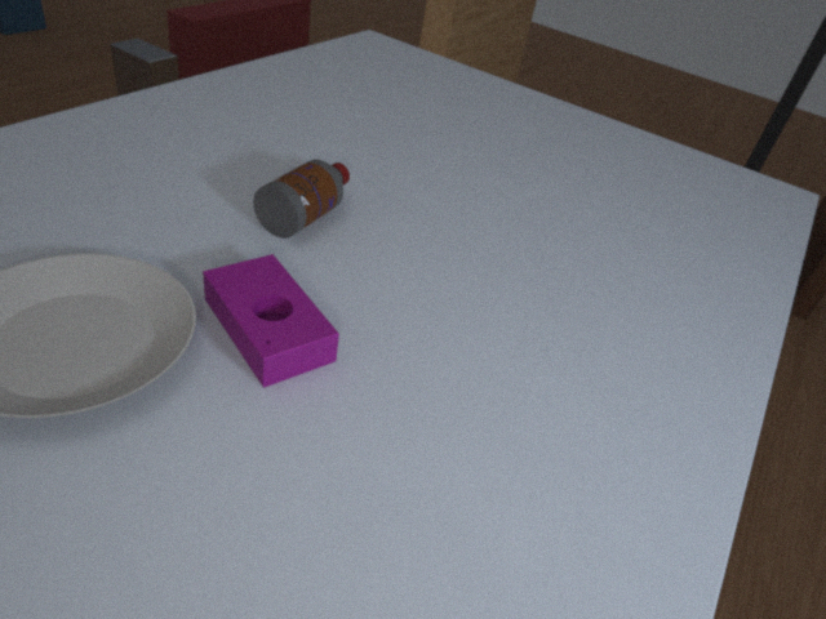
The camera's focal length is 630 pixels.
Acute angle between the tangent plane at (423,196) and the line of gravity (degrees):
90
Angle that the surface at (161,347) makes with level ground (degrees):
30
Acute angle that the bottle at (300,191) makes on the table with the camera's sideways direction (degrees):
61
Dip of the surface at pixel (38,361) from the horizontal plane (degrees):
0
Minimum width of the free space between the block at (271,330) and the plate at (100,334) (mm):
20
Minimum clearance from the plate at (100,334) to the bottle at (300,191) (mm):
150
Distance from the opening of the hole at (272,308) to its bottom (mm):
25
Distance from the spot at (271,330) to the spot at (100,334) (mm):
157
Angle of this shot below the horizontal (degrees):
39
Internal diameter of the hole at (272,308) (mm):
37
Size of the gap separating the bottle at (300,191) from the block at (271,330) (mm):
72
